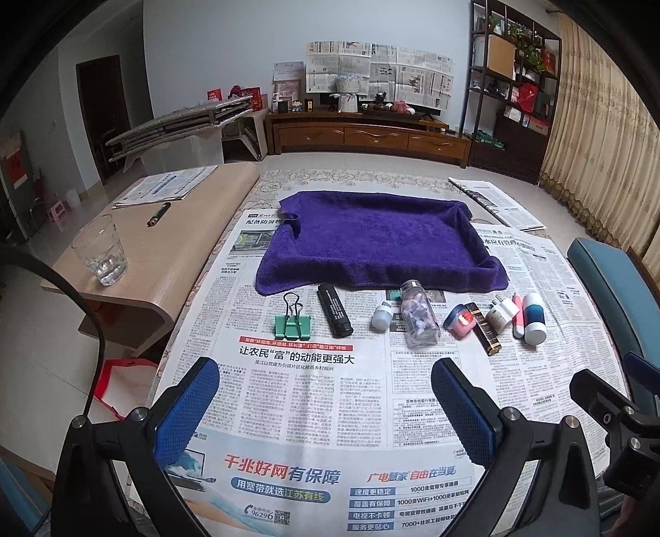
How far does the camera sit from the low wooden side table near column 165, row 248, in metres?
Roughly 0.350 m.

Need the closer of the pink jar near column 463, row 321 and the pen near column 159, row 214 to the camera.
The pink jar.

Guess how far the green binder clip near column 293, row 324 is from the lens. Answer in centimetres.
Roughly 28.9 cm.

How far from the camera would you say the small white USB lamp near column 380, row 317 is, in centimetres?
Roughly 28.9 cm.

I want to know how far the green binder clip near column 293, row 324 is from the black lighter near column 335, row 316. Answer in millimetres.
Roughly 51 mm.

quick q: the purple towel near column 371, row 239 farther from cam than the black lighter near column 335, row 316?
Yes.

